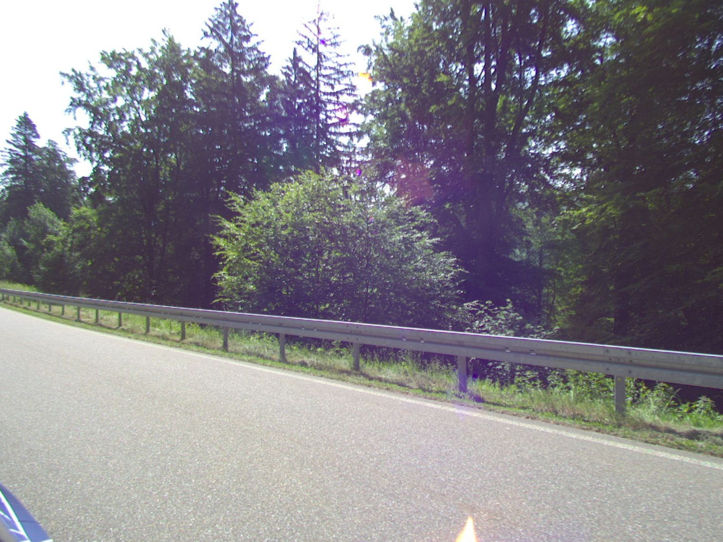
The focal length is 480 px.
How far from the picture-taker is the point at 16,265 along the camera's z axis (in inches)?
2343

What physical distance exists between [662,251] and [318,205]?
1134 centimetres

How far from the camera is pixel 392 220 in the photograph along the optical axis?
15248 mm

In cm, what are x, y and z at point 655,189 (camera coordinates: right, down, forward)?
(886, -237, 1392)

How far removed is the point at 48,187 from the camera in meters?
81.4

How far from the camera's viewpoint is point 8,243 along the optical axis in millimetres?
69496

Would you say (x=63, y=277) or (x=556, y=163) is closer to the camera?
(x=556, y=163)

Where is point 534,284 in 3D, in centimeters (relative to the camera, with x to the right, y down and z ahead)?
(956, 72, 2586)

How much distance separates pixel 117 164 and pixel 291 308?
31.7 metres

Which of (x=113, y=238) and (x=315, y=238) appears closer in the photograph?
(x=315, y=238)

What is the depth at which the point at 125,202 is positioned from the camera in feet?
151

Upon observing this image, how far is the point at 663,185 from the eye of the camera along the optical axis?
42.8 feet

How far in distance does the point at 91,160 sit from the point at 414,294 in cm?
4250

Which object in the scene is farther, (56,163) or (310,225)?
(56,163)

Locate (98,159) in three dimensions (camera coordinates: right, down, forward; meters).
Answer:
(-24.67, -10.22, 45.81)

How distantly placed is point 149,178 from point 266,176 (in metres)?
14.1

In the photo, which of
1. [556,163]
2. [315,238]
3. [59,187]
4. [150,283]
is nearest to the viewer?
[315,238]

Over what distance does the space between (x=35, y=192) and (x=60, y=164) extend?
6098 mm

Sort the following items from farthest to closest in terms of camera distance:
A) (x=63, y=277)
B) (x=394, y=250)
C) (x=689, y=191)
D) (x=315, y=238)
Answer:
(x=63, y=277) → (x=315, y=238) → (x=394, y=250) → (x=689, y=191)

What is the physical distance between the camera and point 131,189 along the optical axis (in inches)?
1718

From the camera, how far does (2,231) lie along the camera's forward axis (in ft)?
264

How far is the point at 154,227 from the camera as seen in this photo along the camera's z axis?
164ft

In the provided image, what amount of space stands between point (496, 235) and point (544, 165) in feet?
14.6
